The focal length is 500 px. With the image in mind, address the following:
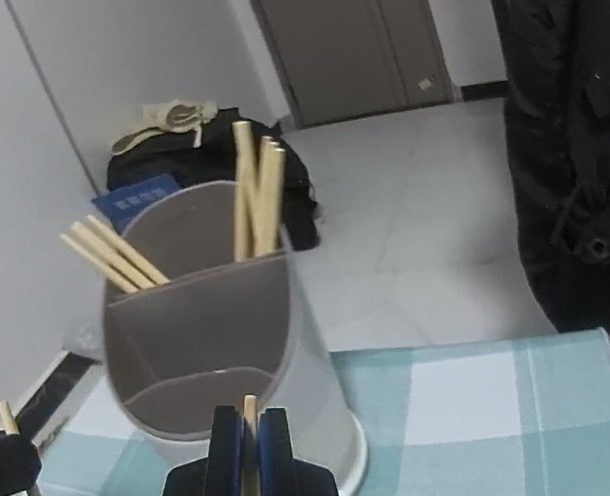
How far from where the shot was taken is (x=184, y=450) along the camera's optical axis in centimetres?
21.5

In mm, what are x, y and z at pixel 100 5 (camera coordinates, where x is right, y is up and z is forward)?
(-664, 841, 1466)

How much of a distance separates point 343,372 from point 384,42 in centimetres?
227.0

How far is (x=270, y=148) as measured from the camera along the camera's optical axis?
229 mm

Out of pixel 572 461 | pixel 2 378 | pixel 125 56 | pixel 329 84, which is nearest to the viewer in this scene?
pixel 572 461

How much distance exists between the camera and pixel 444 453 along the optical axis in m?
0.279

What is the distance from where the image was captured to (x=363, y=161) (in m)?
1.981

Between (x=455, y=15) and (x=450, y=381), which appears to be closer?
(x=450, y=381)

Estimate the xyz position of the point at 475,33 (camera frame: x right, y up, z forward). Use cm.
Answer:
(82.1, 102.0, 213.8)

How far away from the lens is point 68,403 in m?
1.134

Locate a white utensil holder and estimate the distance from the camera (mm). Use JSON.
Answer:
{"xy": [312, 380], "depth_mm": 231}

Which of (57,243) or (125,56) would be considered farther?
(125,56)

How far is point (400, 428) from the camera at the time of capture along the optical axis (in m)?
0.308

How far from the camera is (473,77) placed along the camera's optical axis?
7.467 ft

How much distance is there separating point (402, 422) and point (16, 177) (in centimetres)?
118.0

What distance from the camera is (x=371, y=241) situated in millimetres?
1417

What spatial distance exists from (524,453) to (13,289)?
1180mm

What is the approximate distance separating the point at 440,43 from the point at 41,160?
6.100 ft
